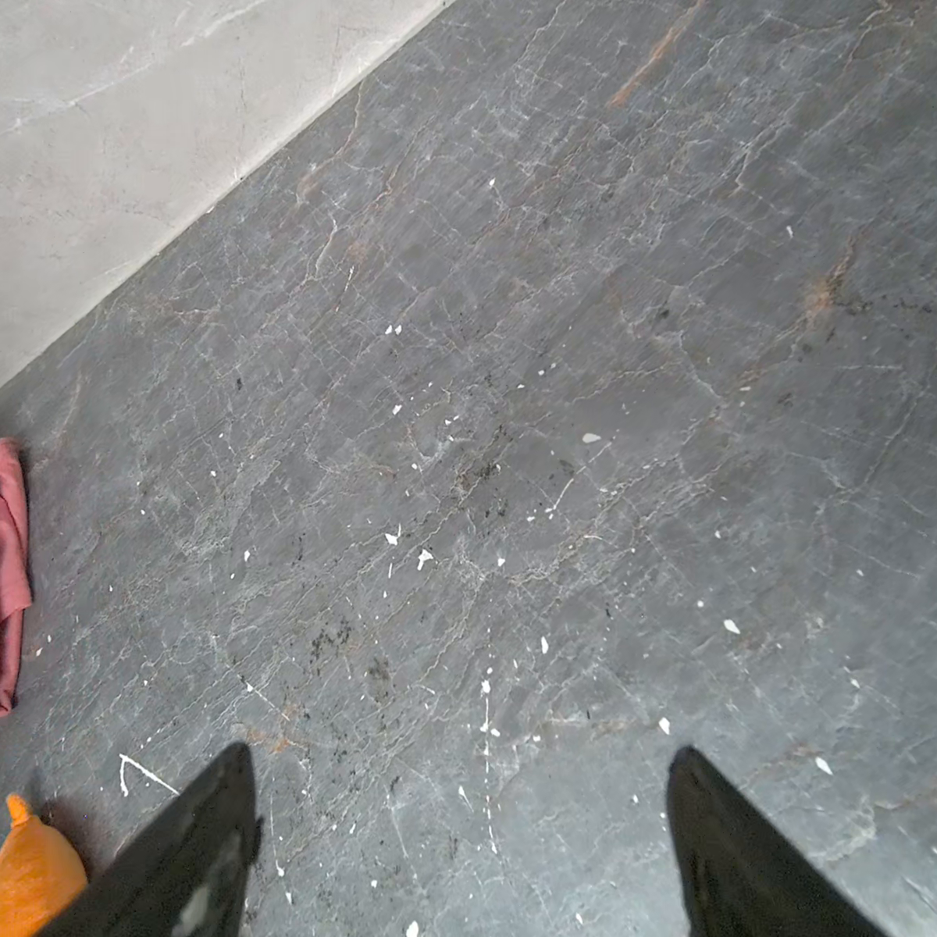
<question>How far apart are the jaw tips and the orange plush toy @ (39, 880)?
[A] 37.2 cm
[B] 24.8 cm</question>
<answer>A</answer>
